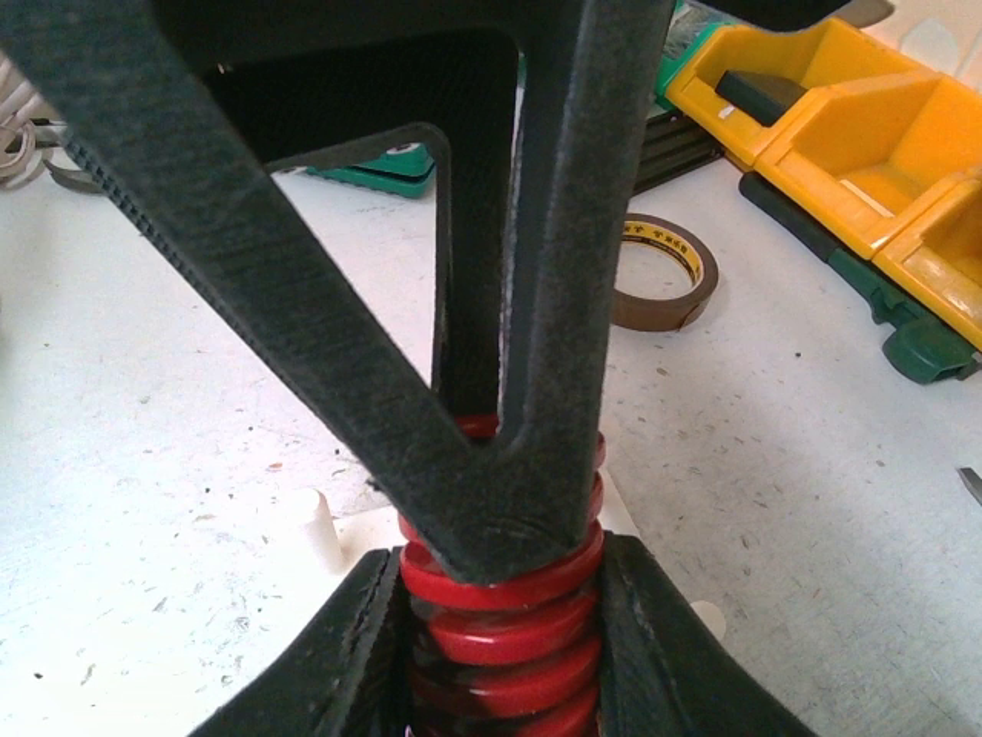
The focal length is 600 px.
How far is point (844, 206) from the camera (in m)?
0.418
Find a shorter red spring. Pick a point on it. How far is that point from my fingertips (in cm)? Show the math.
Where the fingertips would meet: at (492, 571), depth ≈ 9.6 cm
Shorter red spring: at (507, 653), depth ≈ 7.7 cm
Forward = object depth - fingertip depth = 7.7 - 9.6 = -1.9 cm
Right of the fingertips ≈ 0.2 cm
Down from the fingertips ≈ 0.4 cm
Straight-line distance = √(forward² + right² + down²) = √((-1.9)² + 0.2² + 0.4²) = 2.0 cm
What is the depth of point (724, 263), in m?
0.429
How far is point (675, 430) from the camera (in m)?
0.333
